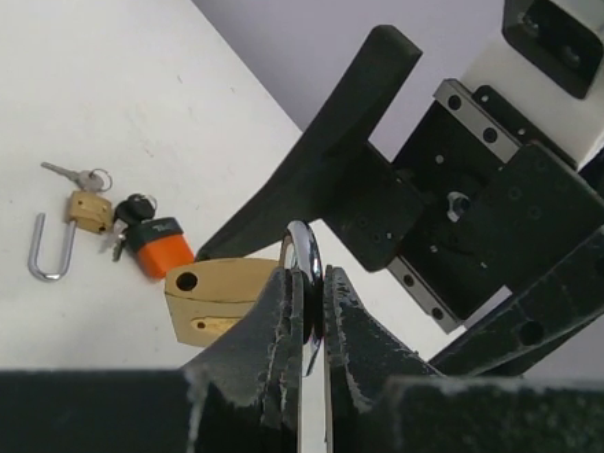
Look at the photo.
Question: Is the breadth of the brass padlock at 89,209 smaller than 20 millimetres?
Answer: nope

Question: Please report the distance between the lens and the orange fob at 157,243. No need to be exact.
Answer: 41 centimetres

